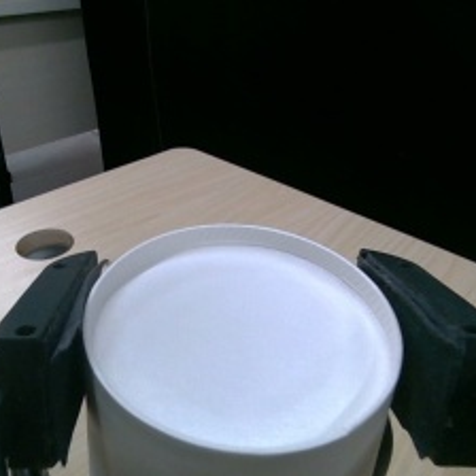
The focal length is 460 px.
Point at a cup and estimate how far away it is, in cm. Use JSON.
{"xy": [243, 336], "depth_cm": 8.2}
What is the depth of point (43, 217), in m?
0.443
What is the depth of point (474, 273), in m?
0.378
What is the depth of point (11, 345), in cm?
6.9
